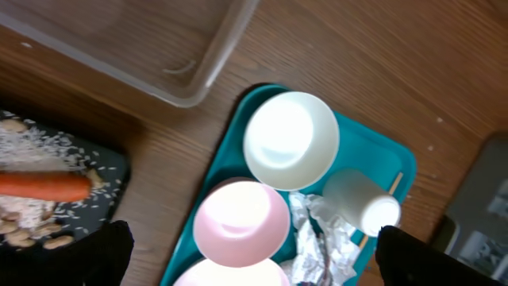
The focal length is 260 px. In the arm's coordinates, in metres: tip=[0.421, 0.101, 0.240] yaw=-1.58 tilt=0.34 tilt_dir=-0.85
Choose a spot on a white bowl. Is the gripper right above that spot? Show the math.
White bowl: pixel (290, 141)
Spot straight below the gripper: (205, 126)
Gap right in the image ≈ 0.111 m
Gap up in the image ≈ -0.022 m
Image right, in the arm's axes = (cos(yaw), sin(yaw)) = (cos(-1.58), sin(-1.58)) = (-0.009, -1.000)
Image up, in the arm's axes = (-sin(yaw), cos(yaw)) = (1.000, -0.009)
Move = gap right · image right + gap up · image up = 0.111 · (-0.009, -1.000) + (-0.022) · (1.000, -0.009) = (-0.023, -0.111) m
Goal = tip + move = (0.421, 0.101) + (-0.023, -0.111) = (0.398, -0.010) m
Distance to move = √((-0.023)² + (-0.111)²) = 0.113 m
Lined up (within 0.02 m)? 0.113 ≥ 0.02, so no
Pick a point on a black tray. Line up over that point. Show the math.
Black tray: pixel (106, 164)
Spot straight below the gripper: (205, 126)
Gap right in the image ≈ -0.118 m
Gap up in the image ≈ -0.040 m
Image right, in the arm's axes = (cos(yaw), sin(yaw)) = (cos(-1.58), sin(-1.58)) = (-0.009, -1.000)
Image up, in the arm's axes = (-sin(yaw), cos(yaw)) = (1.000, -0.009)
Move = gap right · image right + gap up · image up = -0.118 · (-0.009, -1.000) + (-0.040) · (1.000, -0.009) = (-0.039, 0.118) m
Goal = tip + move = (0.421, 0.101) + (-0.039, 0.118) = (0.382, 0.219) m
Distance to move = √((-0.039)² + 0.118²) = 0.124 m
Lined up before moving (within 0.02 m)? 0.124 ≥ 0.02, so no
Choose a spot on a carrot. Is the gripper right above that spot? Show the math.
Carrot: pixel (44, 187)
Spot straight below the gripper: (205, 126)
Gap right in the image ≈ -0.173 m
Gap up in the image ≈ -0.055 m
Image right, in the arm's axes = (cos(yaw), sin(yaw)) = (cos(-1.58), sin(-1.58)) = (-0.009, -1.000)
Image up, in the arm's axes = (-sin(yaw), cos(yaw)) = (1.000, -0.009)
Move = gap right · image right + gap up · image up = -0.173 · (-0.009, -1.000) + (-0.055) · (1.000, -0.009) = (-0.053, 0.173) m
Goal = tip + move = (0.421, 0.101) + (-0.053, 0.173) = (0.368, 0.274) m
Distance to move = √((-0.053)² + 0.173²) = 0.181 m
Lined up (within 0.02 m)? 0.181 ≥ 0.02, so no
